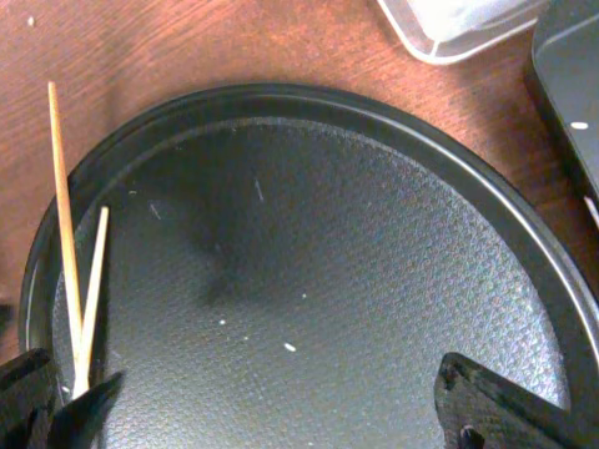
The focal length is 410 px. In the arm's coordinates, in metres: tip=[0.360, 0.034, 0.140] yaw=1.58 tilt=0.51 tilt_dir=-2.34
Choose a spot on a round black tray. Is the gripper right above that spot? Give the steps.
Round black tray: at (331, 253)
Where the gripper would land: (338, 267)
Offset right in the image ≈ -0.004 m
Offset up in the image ≈ 0.008 m
Image right, in the arm's axes = (cos(yaw), sin(yaw)) = (cos(1.58), sin(1.58)) = (-0.009, 1.000)
Image up, in the arm's axes = (-sin(yaw), cos(yaw)) = (-1.000, -0.009)
Move = offset right * image right + offset up * image up = -0.004 * (-0.009, 1.000) + 0.008 * (-1.000, -0.009) = (-0.008, -0.004) m
Goal = tip + move = (0.360, 0.034) + (-0.008, -0.004) = (0.352, 0.030) m
Length of the move = sqrt((-0.008)^2 + (-0.004)^2) = 0.009 m
Lined up (within 0.02 m)? 0.009 < 0.02, so yes
